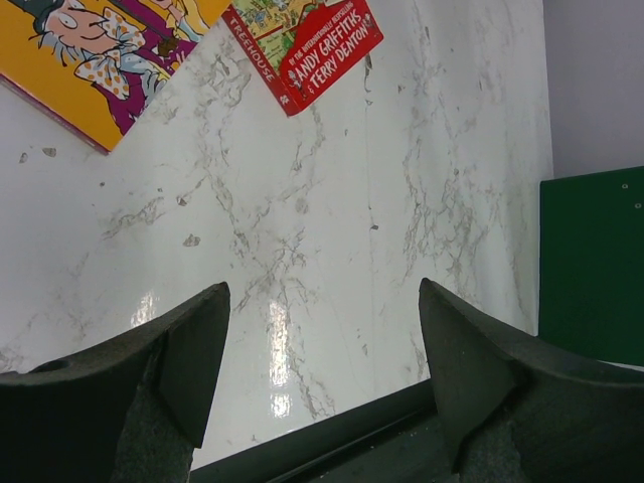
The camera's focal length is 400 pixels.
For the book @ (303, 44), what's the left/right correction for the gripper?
1.6 centimetres to the left
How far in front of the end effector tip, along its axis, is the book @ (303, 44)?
about 22.0 centimetres
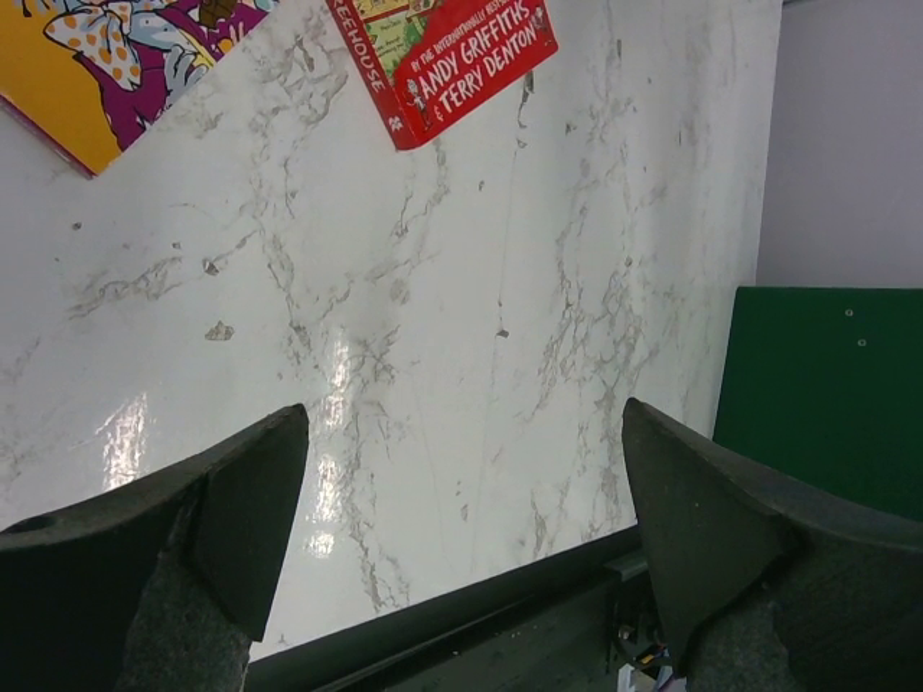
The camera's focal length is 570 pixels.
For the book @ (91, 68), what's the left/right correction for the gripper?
11.2 centimetres to the left
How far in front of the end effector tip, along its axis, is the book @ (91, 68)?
about 9.1 centimetres
